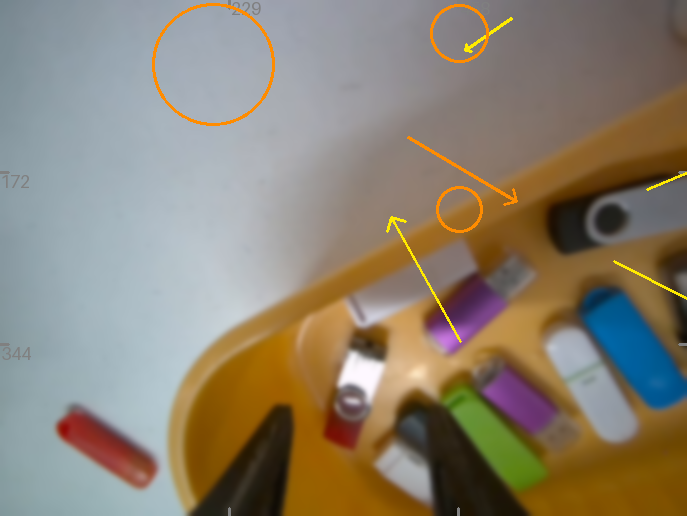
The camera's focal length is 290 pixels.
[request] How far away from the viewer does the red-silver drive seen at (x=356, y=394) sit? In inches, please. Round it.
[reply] 5 in
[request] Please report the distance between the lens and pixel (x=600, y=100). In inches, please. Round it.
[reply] 4 in
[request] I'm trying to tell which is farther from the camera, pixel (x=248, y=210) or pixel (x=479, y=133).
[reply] pixel (x=248, y=210)
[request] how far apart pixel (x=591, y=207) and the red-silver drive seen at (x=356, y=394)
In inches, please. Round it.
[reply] 5 in
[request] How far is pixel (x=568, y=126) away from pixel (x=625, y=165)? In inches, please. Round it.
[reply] 1 in
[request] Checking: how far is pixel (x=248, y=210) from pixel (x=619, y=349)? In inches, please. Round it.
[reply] 7 in
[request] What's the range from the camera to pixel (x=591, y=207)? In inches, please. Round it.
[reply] 4 in
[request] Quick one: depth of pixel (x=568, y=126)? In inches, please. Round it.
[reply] 4 in
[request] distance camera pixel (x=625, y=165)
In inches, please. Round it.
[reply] 4 in
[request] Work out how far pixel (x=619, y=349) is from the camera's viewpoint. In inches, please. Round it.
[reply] 4 in
